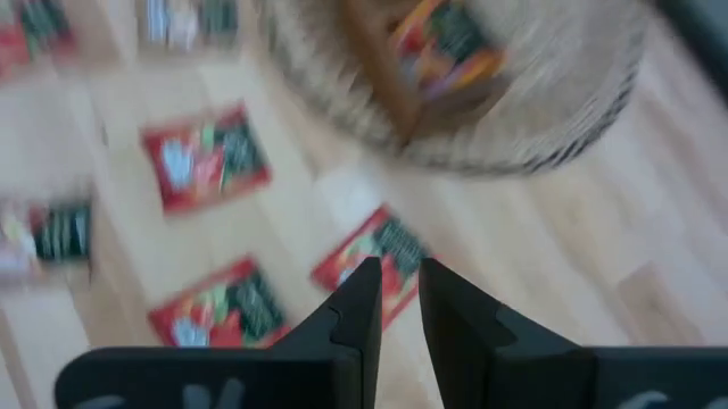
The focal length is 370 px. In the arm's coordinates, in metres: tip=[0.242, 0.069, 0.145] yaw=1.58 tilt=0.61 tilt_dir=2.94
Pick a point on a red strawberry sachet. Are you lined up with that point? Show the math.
Red strawberry sachet: pixel (382, 239)
Spot straight below the gripper: (346, 283)
Offset right in the image ≈ 0.026 m
Offset up in the image ≈ 0.033 m
Image right, in the arm's axes = (cos(yaw), sin(yaw)) = (cos(1.58), sin(1.58)) = (-0.009, 1.000)
Image up, in the arm's axes = (-sin(yaw), cos(yaw)) = (-1.000, -0.009)
Move = offset right × image right + offset up × image up = 0.026 × (-0.009, 1.000) + 0.033 × (-1.000, -0.009) = (-0.033, 0.026) m
Target = tip + move = (0.242, 0.069) + (-0.033, 0.026) = (0.209, 0.095) m
Length of the move = √((-0.033)² + 0.026²) = 0.042 m
Lined up (within 0.02 m)? 0.042 ≥ 0.02, so no
